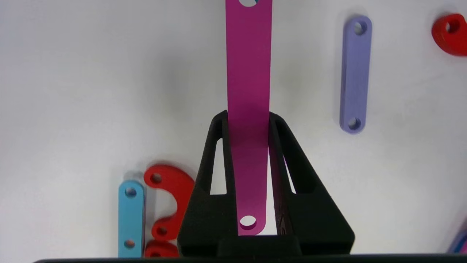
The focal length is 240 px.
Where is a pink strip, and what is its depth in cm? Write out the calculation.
Location: (248, 73)
Edge pixels: (228, 117), (269, 117)
Size in pixels = 269 - 228 = 41 px
Actual size ≈ 2.0 cm
Distance = focal length * actual size / size in pixels = 240 * 2.0 / 41 = 11.7 cm
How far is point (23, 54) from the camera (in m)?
0.18
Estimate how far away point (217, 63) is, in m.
0.18
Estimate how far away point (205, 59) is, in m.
0.18
